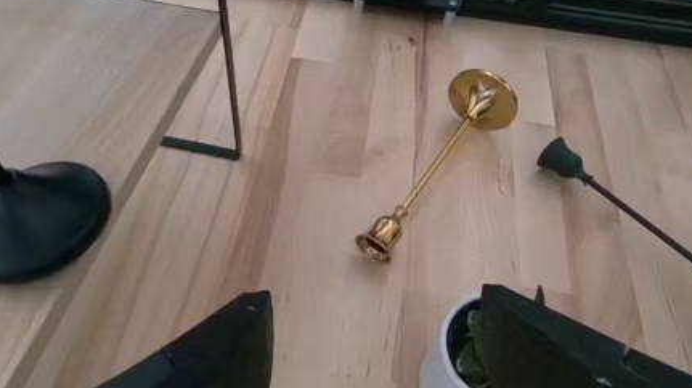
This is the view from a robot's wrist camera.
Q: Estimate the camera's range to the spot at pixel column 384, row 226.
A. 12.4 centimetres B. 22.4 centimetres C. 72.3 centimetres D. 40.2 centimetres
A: D
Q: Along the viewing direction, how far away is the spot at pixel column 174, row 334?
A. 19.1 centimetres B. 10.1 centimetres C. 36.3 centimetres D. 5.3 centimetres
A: C
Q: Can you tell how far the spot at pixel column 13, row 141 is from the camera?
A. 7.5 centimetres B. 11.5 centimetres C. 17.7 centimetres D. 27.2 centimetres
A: D
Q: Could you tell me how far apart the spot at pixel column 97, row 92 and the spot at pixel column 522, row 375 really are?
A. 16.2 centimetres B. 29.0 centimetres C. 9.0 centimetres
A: B
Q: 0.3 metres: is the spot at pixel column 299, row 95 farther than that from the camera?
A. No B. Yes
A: B
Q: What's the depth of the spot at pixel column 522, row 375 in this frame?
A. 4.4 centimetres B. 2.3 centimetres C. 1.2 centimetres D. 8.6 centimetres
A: D
